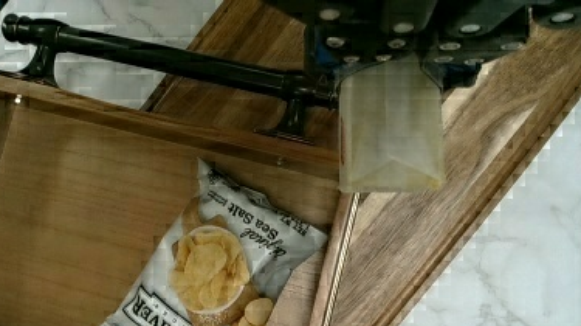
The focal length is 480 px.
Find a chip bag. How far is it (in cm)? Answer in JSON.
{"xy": [214, 283], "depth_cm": 37.7}
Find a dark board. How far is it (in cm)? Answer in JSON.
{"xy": [451, 225], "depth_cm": 42.1}
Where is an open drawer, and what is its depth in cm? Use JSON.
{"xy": [72, 233], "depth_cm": 44.7}
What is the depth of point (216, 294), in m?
0.376
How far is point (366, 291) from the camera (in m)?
0.422
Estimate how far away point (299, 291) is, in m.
0.410
